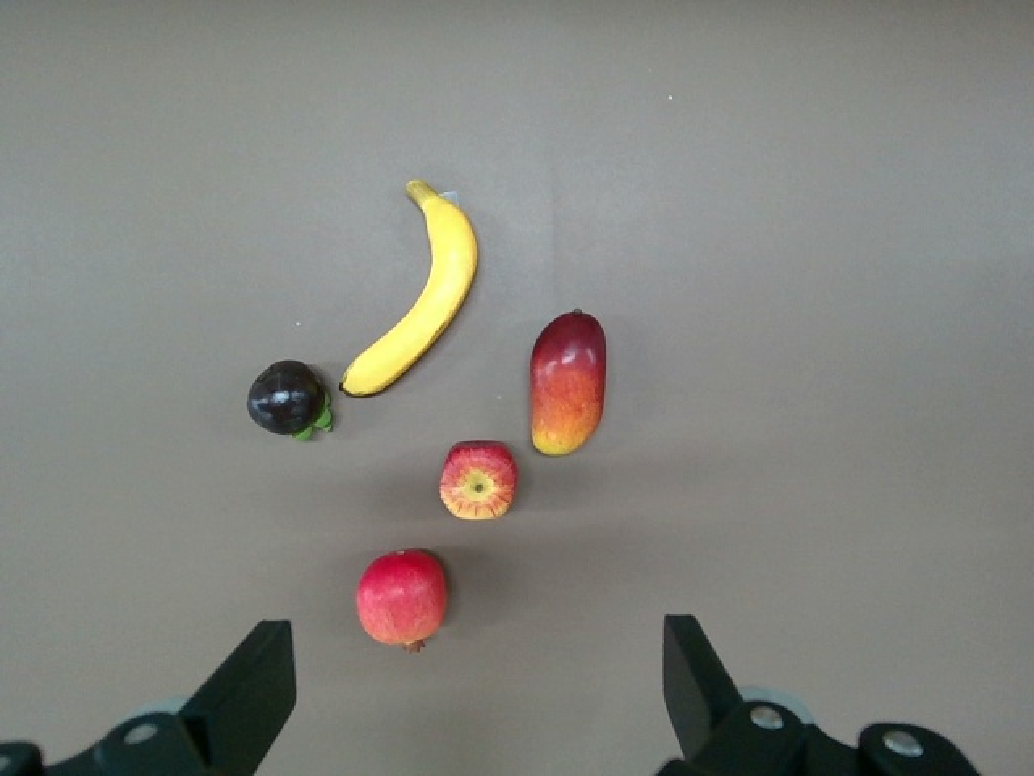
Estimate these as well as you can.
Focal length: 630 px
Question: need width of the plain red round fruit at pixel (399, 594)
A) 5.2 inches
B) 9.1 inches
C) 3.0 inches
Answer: C

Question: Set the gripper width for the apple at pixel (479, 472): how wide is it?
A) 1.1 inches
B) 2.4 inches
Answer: B

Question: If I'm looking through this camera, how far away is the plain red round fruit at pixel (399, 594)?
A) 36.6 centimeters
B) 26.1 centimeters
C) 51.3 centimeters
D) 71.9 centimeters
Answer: C

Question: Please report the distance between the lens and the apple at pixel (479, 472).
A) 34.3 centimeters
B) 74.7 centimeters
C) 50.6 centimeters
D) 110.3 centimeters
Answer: C

